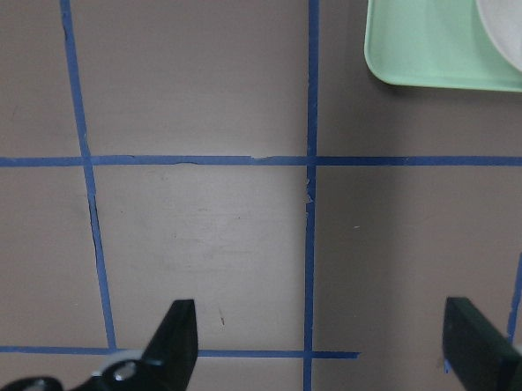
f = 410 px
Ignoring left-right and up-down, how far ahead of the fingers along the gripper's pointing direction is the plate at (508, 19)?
Along the tool axis, the plate at (508, 19) sits beyond the tool tip by 275 millimetres.
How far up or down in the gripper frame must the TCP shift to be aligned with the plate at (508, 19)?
To bring the jaws onto the plate at (508, 19) vertically in the wrist view, the gripper should travel 168 millimetres up.
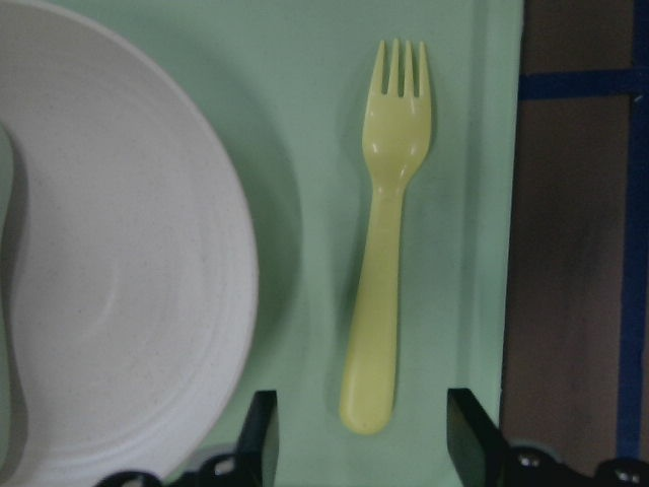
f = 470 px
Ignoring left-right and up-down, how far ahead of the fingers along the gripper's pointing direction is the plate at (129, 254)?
Along the tool axis, the plate at (129, 254) sits beyond the tool tip by 38 millimetres.
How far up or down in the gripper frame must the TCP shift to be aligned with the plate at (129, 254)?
To bring the jaws onto the plate at (129, 254) vertically in the wrist view, the gripper should travel 50 millimetres up.
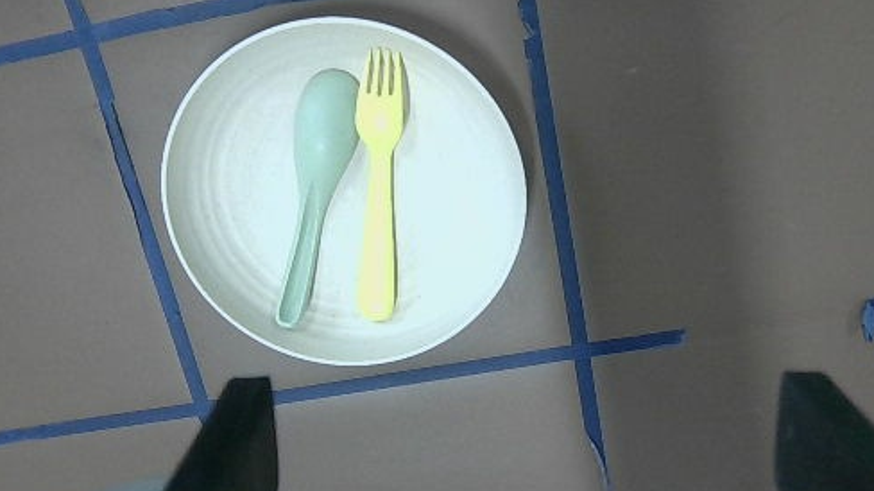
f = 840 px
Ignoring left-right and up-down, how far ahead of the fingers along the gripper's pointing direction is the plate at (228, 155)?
Along the tool axis, the plate sits beyond the tool tip by 315 millimetres.
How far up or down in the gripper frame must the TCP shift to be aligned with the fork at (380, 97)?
To bring the jaws onto the fork vertically in the wrist view, the gripper should travel 28 millimetres up.
